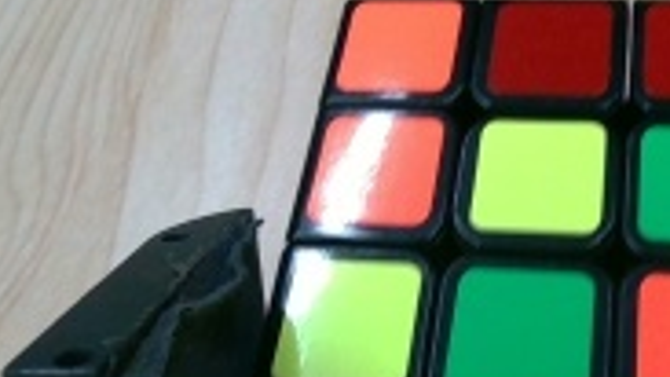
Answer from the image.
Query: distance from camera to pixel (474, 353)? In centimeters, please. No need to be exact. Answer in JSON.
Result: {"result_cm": 7}
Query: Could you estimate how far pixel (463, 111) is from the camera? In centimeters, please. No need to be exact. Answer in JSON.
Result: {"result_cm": 9}
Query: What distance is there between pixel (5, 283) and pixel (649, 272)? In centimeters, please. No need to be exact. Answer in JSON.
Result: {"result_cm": 14}
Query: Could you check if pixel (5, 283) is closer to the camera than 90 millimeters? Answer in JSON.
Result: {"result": false}
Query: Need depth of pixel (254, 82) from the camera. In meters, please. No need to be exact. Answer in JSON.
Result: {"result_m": 0.19}
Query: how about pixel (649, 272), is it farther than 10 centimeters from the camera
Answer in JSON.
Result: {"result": false}
